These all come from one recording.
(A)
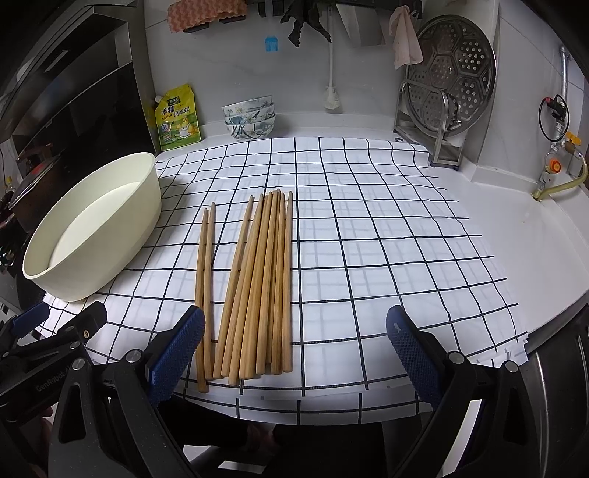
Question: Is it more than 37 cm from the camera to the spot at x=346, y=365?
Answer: No.

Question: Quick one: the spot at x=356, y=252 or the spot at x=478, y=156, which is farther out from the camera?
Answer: The spot at x=478, y=156.

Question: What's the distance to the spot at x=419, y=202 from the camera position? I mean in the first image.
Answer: Roughly 29.7 cm.

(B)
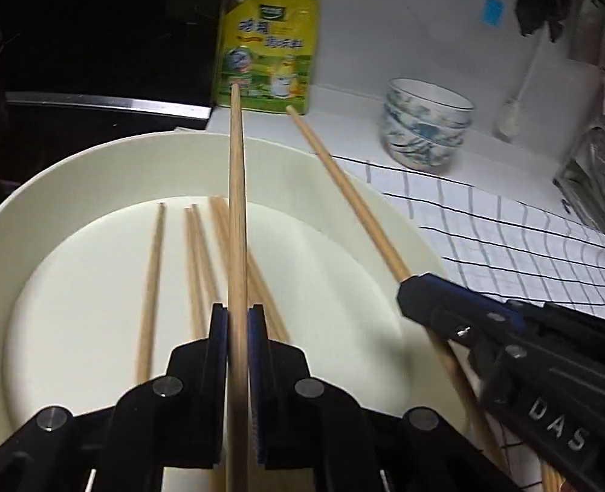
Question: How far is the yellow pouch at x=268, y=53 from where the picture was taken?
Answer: Roughly 44.8 cm.

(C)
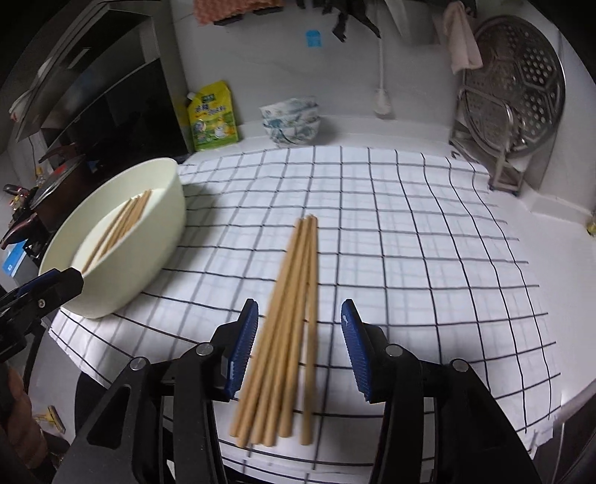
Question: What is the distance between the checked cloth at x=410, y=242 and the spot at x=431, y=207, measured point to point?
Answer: Roughly 8.4 cm.

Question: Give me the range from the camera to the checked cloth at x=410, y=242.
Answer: Roughly 23.8 cm.

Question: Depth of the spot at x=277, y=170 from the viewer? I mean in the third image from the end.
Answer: Roughly 37.2 cm.

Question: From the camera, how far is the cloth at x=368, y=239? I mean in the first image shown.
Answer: Roughly 25.3 cm.

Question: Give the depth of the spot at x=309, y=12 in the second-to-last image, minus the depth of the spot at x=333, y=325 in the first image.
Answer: 24.3 cm.

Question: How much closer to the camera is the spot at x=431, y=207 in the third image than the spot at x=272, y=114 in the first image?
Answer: 16.0 cm.

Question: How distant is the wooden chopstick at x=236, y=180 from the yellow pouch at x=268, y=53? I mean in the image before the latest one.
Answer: Roughly 36.4 cm.

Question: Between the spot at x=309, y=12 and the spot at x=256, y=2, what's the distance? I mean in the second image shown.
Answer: Roughly 7.2 cm.

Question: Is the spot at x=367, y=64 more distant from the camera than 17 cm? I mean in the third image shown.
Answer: Yes.

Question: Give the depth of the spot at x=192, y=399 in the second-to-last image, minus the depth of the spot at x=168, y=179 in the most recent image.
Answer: -25.2 cm.

